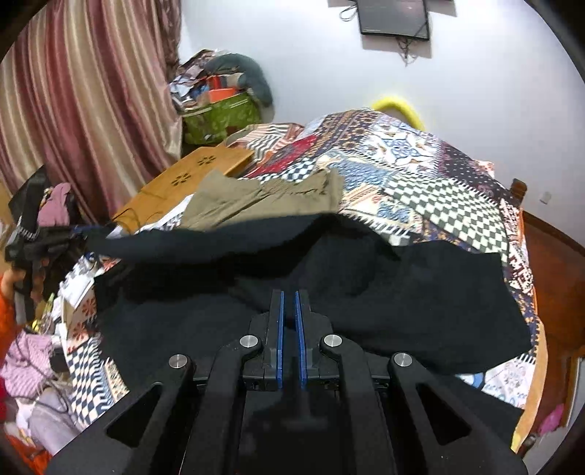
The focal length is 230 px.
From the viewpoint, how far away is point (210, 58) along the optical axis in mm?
1275

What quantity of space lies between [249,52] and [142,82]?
0.83m

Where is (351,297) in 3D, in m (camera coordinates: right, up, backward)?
(0.063, -0.053, -0.209)

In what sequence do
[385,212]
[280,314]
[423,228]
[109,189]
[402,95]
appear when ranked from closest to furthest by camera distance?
[280,314], [423,228], [385,212], [402,95], [109,189]

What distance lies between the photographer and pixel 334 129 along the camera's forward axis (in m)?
0.59

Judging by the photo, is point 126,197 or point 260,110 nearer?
point 126,197

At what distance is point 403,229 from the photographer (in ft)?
0.98

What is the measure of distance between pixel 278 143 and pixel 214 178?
0.52 m

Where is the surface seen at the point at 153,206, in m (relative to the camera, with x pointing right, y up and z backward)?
(-0.428, 0.119, -0.636)

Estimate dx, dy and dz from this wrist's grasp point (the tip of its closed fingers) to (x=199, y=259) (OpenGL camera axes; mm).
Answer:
(-81, 22, -69)

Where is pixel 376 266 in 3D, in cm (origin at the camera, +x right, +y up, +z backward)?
(9.8, -2.5, -23.1)

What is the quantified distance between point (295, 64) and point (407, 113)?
2.617 feet

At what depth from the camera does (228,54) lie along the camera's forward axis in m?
1.18

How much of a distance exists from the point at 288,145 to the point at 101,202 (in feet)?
4.52

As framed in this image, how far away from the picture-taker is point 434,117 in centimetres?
97.3

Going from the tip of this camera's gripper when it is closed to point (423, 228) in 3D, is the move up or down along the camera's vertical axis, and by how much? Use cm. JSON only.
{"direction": "up", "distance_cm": 5.8}

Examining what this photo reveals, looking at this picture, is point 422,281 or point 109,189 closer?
point 422,281

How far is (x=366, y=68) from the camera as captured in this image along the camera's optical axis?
98.4cm

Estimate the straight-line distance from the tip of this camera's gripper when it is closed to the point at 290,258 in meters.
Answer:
0.10

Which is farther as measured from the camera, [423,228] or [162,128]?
[162,128]

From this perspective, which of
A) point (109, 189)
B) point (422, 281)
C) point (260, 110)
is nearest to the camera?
point (422, 281)

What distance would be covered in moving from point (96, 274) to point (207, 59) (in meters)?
1.76

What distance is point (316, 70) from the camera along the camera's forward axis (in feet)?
3.75

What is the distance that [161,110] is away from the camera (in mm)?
1305

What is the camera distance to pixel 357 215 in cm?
33.3

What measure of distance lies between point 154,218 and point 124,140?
1132 millimetres

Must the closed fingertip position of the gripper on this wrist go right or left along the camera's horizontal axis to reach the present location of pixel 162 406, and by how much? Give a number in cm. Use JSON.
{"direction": "left", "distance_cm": 3.6}
